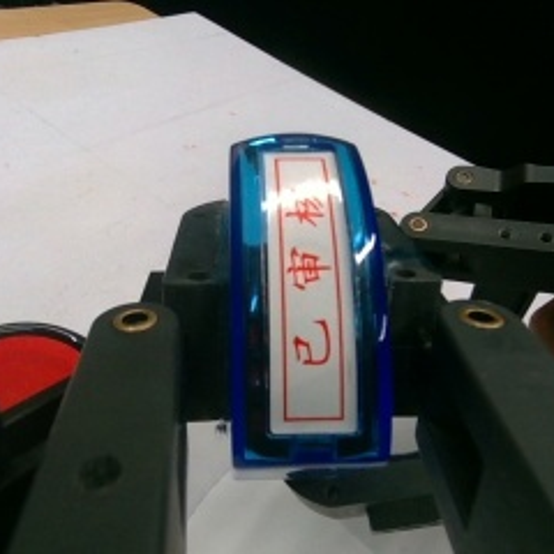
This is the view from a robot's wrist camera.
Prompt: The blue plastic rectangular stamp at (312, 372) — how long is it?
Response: 5.9 cm

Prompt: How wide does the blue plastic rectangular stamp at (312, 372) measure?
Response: 2.5 cm

